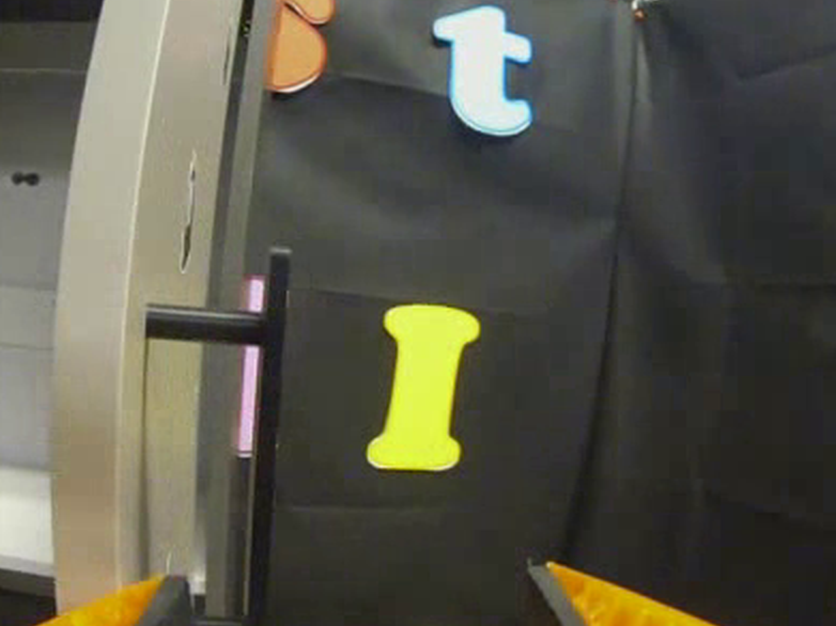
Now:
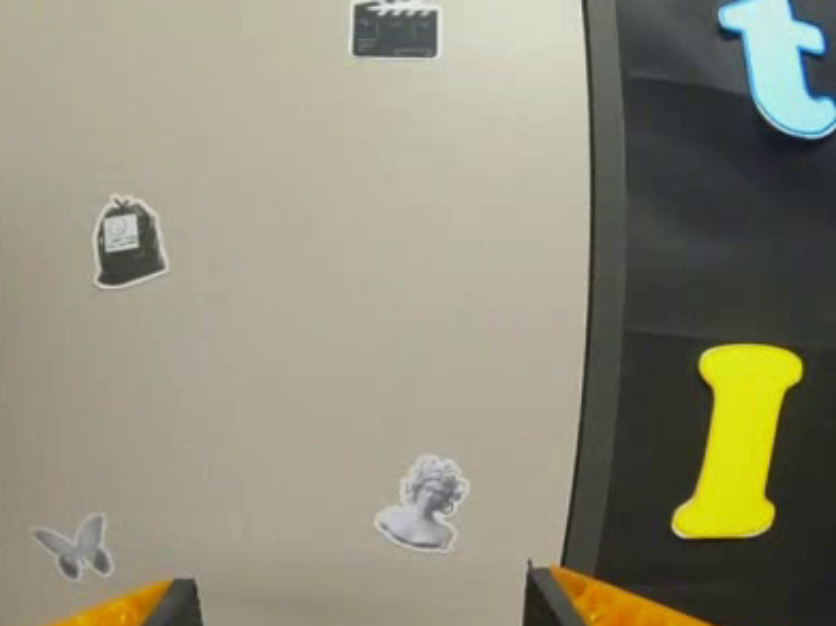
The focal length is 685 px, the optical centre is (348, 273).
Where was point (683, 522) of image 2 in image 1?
[376, 454]
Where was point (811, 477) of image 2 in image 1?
[493, 422]
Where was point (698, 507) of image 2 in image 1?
[389, 442]
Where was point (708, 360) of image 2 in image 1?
[393, 317]
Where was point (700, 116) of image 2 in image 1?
[402, 112]
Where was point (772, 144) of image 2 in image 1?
[467, 138]
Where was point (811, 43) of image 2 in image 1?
[518, 53]
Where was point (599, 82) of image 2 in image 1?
[245, 124]
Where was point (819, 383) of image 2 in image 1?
[497, 341]
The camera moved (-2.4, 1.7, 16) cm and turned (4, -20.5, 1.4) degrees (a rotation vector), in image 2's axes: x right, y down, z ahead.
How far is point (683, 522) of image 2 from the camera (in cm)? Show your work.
Match in image 1: (376, 454)
Lens distortion: too large to triangulate
Estimated depth ≈ 73.7 cm
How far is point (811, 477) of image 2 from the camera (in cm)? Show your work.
Match in image 1: (493, 422)
Lens distortion: too large to triangulate
Estimated depth ≈ 69.6 cm
